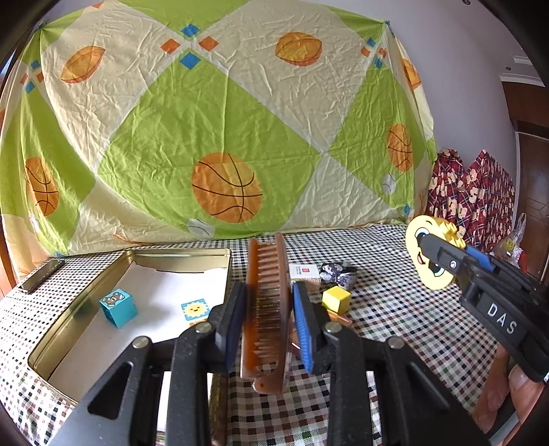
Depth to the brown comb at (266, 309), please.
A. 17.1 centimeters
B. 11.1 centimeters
B

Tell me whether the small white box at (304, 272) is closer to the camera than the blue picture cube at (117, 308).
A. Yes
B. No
B

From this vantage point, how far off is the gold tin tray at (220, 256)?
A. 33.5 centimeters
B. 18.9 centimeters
A

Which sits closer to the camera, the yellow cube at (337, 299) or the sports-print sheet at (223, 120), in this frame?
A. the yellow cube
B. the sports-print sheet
A

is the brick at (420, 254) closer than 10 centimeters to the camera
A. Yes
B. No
B

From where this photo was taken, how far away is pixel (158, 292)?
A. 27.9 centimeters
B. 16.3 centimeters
A

